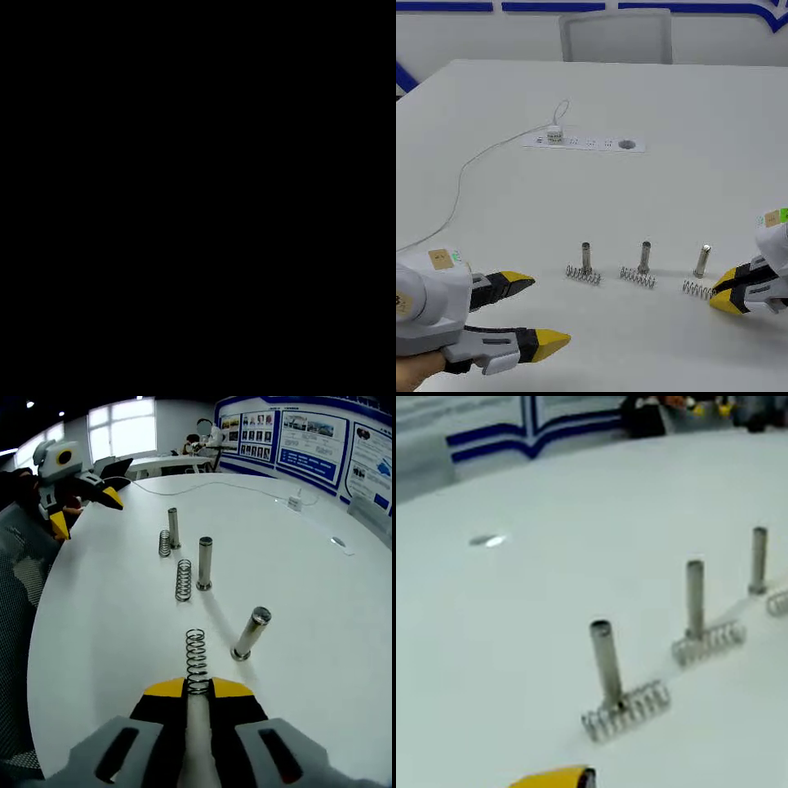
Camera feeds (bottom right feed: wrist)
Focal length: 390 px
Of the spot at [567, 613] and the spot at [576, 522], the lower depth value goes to the spot at [567, 613].
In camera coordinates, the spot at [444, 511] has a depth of 29.6in.
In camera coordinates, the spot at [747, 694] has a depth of 8.4in.
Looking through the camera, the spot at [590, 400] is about 92.9in away.
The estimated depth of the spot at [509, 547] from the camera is 19.4in.
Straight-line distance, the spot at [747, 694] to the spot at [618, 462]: 32.1in.
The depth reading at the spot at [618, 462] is 36.7in.
